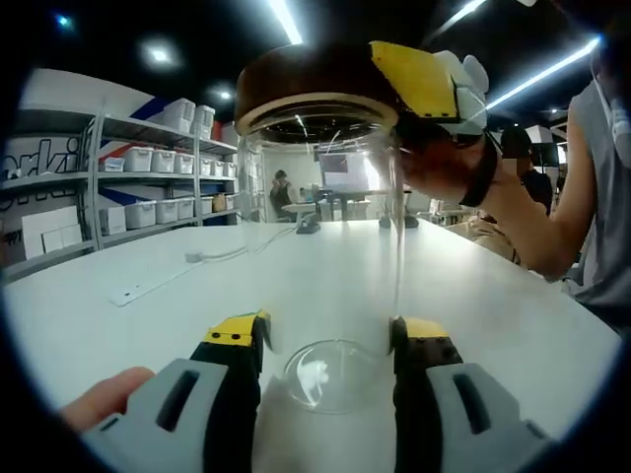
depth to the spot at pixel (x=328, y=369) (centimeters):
12
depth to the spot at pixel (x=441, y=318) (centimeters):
17
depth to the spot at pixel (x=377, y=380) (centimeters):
10
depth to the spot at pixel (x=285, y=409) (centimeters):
9
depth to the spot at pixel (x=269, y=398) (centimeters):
10
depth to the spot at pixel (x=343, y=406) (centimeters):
9
